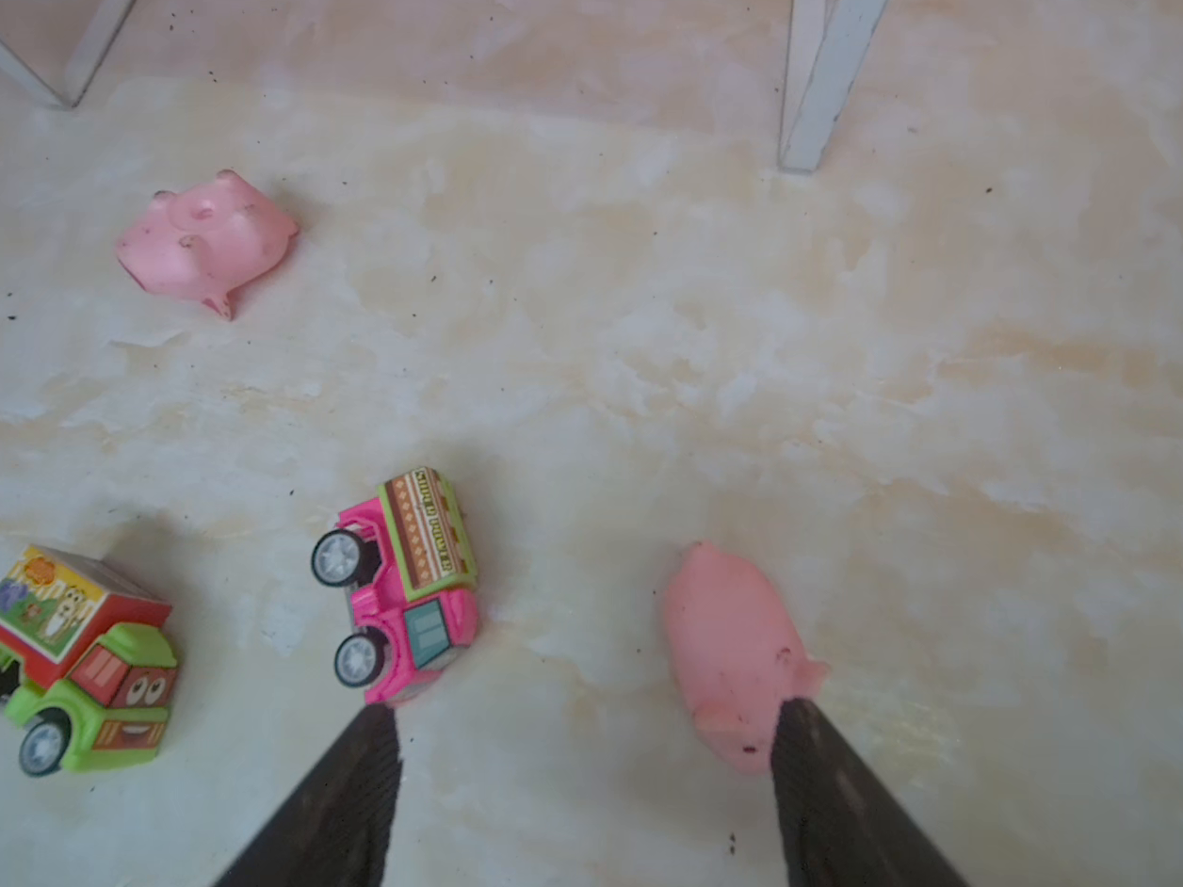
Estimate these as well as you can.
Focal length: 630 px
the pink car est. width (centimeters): 3.1
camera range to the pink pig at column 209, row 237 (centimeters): 19.3
